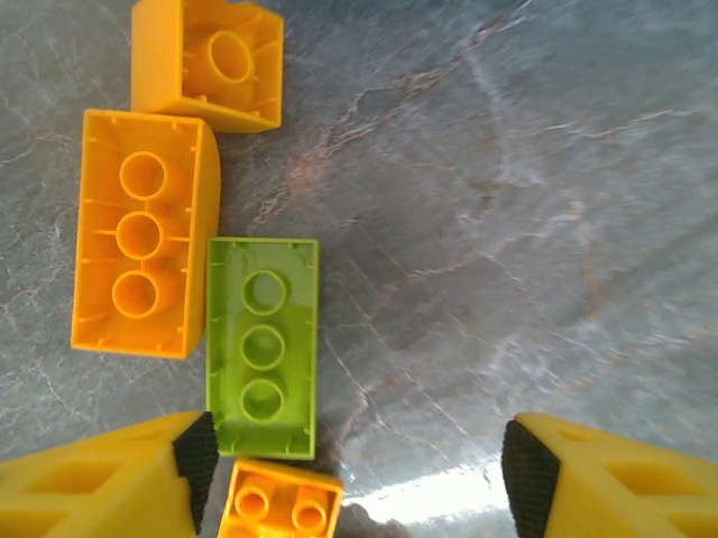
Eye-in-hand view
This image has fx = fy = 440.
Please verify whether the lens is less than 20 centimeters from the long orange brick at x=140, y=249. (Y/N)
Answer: Y.
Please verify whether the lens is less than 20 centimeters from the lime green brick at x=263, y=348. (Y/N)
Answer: Y.
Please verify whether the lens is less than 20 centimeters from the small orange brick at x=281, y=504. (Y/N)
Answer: Y.
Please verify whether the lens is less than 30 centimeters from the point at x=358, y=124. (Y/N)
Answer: Y.
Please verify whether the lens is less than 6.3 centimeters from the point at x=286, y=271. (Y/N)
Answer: N.
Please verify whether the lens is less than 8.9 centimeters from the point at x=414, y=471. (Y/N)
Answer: N.
